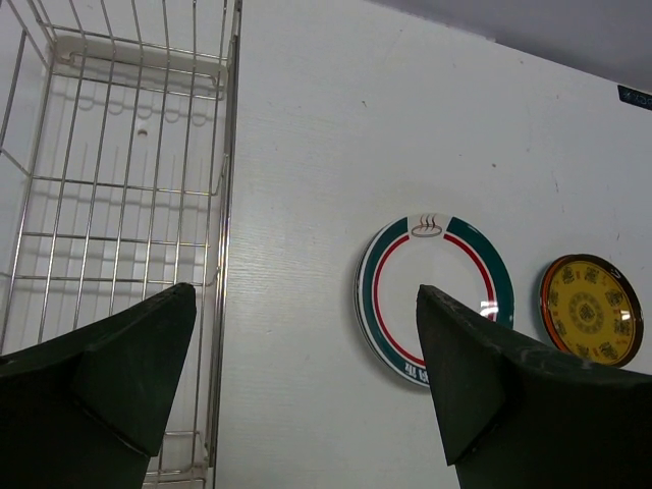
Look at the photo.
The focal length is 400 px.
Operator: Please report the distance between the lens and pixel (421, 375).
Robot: Approx. 16.8 in
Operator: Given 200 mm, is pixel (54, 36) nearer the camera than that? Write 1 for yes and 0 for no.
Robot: 0
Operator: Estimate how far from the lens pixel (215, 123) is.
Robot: Approx. 17.3 in
